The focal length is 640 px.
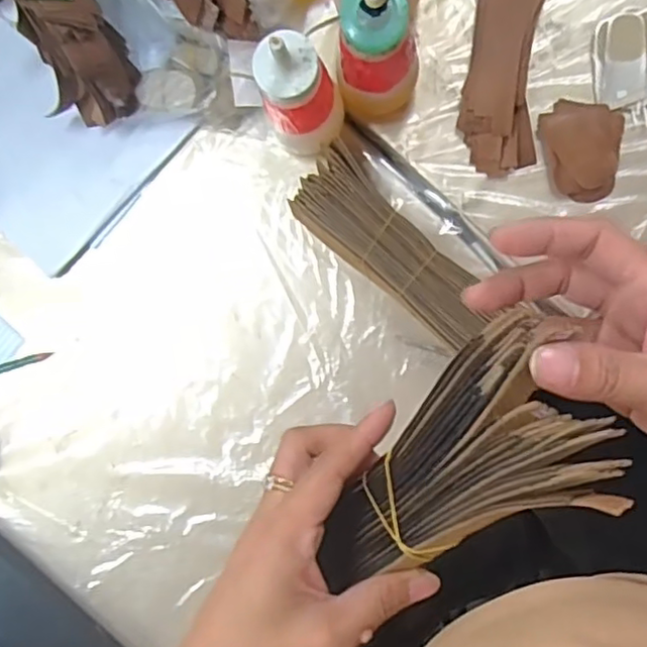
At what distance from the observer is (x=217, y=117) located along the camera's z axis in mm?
552

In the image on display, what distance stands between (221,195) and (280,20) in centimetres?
15.0

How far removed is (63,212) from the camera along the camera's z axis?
581mm

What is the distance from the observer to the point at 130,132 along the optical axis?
1.877 ft

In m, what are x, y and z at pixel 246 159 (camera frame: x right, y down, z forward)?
(-0.067, -0.143, 0.565)

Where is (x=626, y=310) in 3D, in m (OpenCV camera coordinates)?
(0.124, -0.005, 0.259)

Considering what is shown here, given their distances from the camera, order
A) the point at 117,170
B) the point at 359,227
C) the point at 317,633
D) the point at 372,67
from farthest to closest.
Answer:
the point at 117,170
the point at 359,227
the point at 372,67
the point at 317,633

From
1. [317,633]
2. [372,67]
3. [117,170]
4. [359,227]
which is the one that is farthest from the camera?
[117,170]

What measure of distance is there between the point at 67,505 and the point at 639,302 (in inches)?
20.49

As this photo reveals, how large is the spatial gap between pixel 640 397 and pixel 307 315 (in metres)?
0.363

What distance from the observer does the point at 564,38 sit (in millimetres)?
535

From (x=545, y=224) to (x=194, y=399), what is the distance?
0.390m

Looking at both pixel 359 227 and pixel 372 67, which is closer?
pixel 372 67

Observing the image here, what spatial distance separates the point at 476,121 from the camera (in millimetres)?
530

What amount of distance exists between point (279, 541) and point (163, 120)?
0.431m

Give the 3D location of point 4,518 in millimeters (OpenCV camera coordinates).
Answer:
(-296, 181, 592)

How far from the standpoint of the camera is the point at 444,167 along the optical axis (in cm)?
55.1

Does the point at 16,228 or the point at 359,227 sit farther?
the point at 16,228

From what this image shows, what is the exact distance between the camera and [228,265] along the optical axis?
0.571 m

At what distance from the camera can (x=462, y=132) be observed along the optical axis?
1.783 feet

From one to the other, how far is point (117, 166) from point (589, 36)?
0.417 metres

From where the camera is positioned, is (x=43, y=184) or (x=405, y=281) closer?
(x=405, y=281)

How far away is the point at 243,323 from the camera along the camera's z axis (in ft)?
1.870
